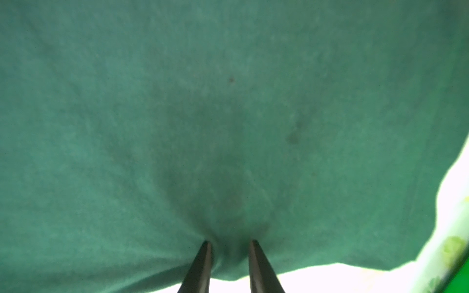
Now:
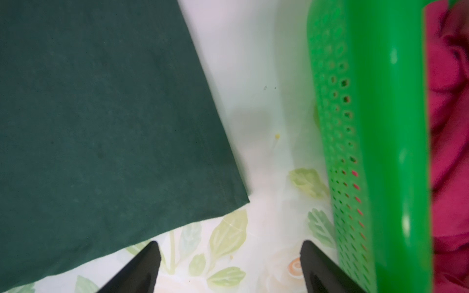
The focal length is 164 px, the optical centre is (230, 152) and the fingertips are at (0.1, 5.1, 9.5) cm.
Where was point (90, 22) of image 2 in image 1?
out of view
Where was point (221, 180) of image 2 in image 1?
[409, 229]
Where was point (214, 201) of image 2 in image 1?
[386, 251]
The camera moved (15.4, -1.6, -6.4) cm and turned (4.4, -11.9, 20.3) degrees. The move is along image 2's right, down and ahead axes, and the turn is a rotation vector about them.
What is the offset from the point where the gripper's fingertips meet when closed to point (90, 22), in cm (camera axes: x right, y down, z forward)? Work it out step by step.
Match in image 1: out of view, so can't triangulate
Depth ≈ 11.9 cm
Right of the camera ≈ -10.1 cm
Down from the camera ≈ -8.9 cm
Offset = (right, down, depth) − fingertips = (-10.1, -8.9, 11.9) − (0.1, 5.1, 9.5) = (-10.2, -14.0, 2.4) cm
Would the fingertips close on that exact spot? no
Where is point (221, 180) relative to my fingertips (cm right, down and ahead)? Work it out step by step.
Match in image 1: (409, 229)
Lens distortion: small
With the camera's turn undone = (409, 229) rotated by (-4.4, 11.9, -20.3) degrees = (544, 173)
Disparity in x = 544 − 221 = 323 px
Pixels from centre = 544 − 230 = 314 px
Depth = (focal length × move right − pixels from centre × move ahead) / disparity = (164 × 15.4 − 314 × (-6.4)) / 323 = (2525.6 − (-2009.6)) / 323 = 4535.2 / 323 = 14.0 cm
Right of the camera ≈ -0.8 cm
Down from the camera ≈ 2.2 cm
Offset = (right, down, depth) − fingertips = (-0.8, 2.2, 14.0) − (0.1, 5.1, 9.5) = (-0.9, -2.9, 4.5) cm
Would the fingertips close on that exact spot? no
